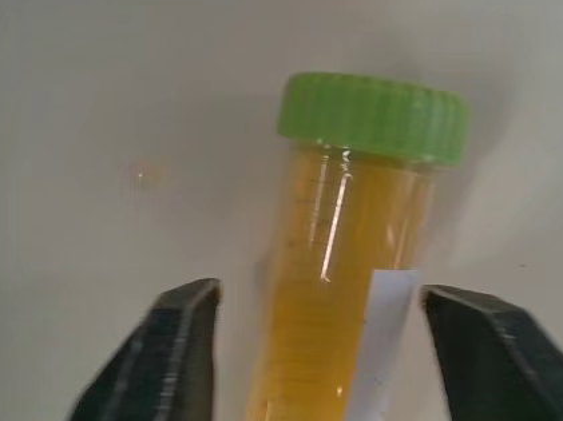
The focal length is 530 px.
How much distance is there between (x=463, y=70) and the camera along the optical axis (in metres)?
0.117

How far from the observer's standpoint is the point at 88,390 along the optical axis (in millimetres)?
65

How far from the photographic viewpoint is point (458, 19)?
0.382 ft

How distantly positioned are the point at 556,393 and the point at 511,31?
0.083 m

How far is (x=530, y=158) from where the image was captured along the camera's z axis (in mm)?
117

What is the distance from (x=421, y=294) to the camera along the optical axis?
0.388ft

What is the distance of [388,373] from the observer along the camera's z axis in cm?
10.2

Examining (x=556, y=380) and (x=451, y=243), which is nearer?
(x=556, y=380)

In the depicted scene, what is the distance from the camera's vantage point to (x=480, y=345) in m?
0.080

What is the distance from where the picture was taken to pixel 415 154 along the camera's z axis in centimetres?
9.0

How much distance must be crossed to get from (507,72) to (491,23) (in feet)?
0.037

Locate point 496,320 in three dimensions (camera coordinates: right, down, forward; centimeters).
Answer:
(3.2, 1.6, 7.7)

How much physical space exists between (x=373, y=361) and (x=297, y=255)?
0.082ft

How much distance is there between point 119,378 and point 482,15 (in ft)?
0.340

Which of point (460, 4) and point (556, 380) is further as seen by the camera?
point (460, 4)

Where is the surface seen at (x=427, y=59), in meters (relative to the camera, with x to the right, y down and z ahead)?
(0.032, -0.033, 0.117)

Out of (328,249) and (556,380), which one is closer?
(556,380)

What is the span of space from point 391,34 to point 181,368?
3.37 inches

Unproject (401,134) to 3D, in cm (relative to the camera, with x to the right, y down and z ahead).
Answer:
(2.0, -1.3, 8.9)

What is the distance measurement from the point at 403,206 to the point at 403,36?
0.043m

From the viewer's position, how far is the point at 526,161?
11.7 centimetres
